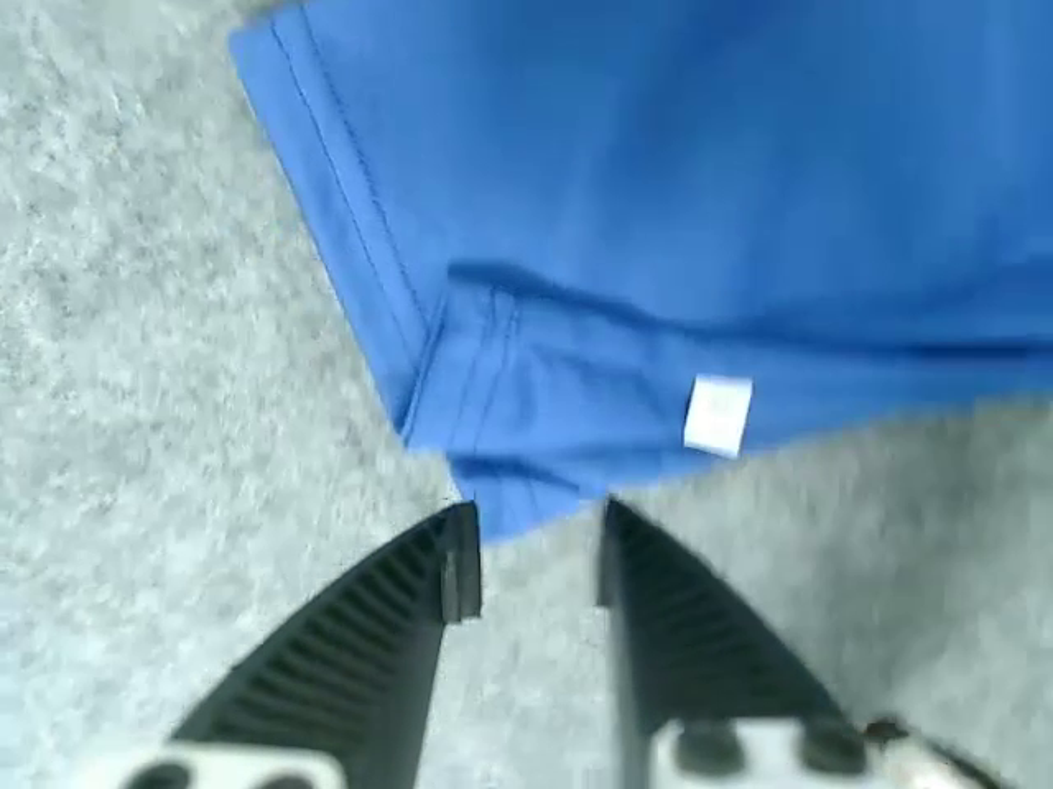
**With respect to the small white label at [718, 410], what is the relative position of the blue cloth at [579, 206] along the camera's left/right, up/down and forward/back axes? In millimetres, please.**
38 mm to the left; 48 mm up; 23 mm back

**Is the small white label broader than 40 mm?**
No

